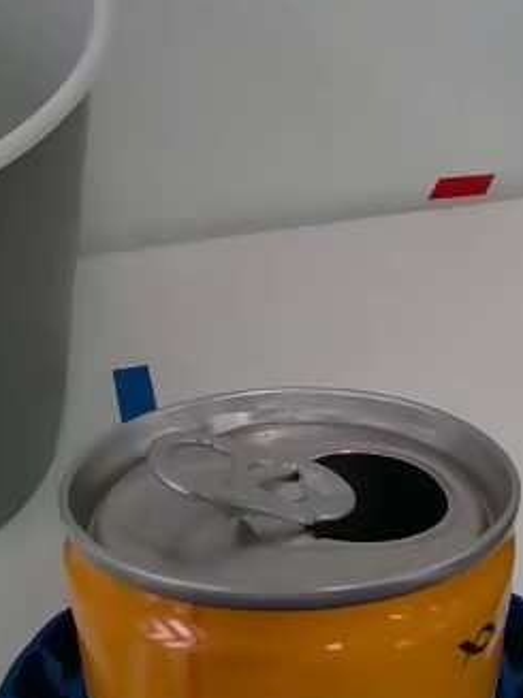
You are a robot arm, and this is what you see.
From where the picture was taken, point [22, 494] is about 38.5 centimetres away.
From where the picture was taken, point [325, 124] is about 47.4 centimetres away.
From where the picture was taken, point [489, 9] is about 43.5 centimetres away.
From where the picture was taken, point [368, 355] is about 47.1 centimetres away.
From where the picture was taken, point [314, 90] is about 45.0 centimetres away.
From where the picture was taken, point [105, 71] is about 40.3 centimetres away.
